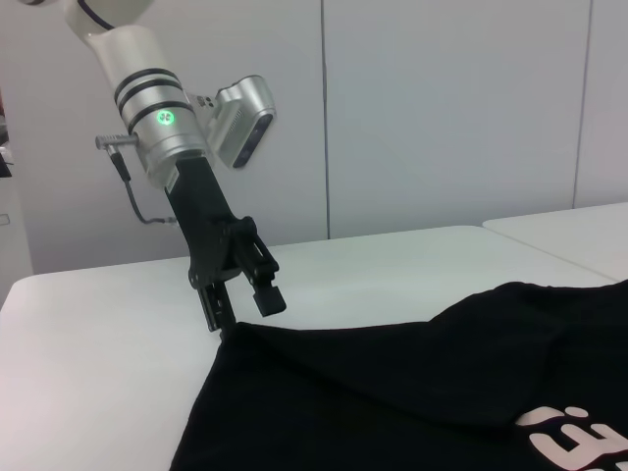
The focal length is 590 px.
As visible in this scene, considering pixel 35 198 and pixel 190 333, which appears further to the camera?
pixel 35 198

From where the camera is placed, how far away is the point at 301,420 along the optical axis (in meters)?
0.369

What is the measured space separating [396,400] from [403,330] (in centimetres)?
10.0

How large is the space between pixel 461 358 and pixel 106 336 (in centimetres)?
29.2

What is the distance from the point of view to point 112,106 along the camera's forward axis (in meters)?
0.720

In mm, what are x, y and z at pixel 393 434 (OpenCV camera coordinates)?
(44, 116, 353)

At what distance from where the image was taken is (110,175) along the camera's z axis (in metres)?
0.744

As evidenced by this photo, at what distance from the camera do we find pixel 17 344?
49.7 cm

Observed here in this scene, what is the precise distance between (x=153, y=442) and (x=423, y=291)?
31.0 cm

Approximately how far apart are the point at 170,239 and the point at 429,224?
36.5 centimetres

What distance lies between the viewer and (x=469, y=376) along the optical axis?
0.413 meters

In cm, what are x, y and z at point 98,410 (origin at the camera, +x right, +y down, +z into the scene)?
(-14.5, 11.3, 39.3)

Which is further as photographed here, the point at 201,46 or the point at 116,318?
the point at 201,46

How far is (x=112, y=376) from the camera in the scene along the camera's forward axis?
437mm

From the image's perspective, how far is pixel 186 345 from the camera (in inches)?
18.97

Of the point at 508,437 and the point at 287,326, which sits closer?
the point at 508,437

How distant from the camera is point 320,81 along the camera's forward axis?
770mm
